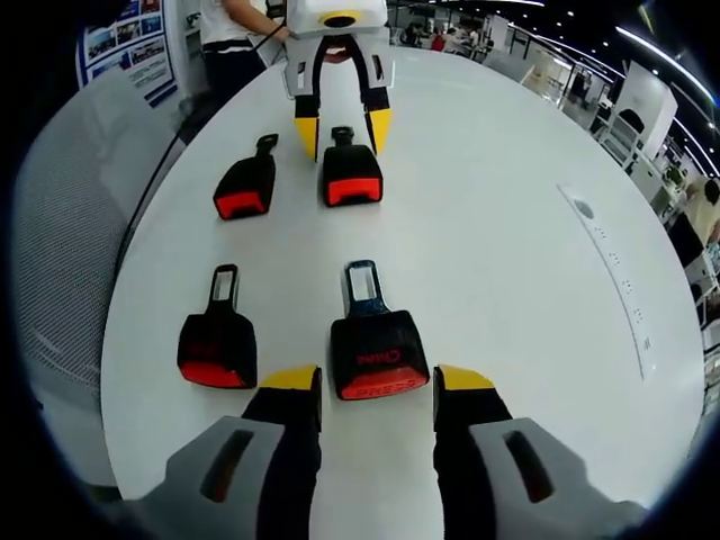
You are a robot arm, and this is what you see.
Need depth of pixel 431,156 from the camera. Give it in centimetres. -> Roughly 26.3 cm
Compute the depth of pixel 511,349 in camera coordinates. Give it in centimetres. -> Roughly 14.3 cm
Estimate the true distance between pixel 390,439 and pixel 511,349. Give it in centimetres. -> Roughly 10.4 cm
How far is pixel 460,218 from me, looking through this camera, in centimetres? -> Roughly 20.8 cm
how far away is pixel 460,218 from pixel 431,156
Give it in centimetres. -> Roughly 10.6 cm
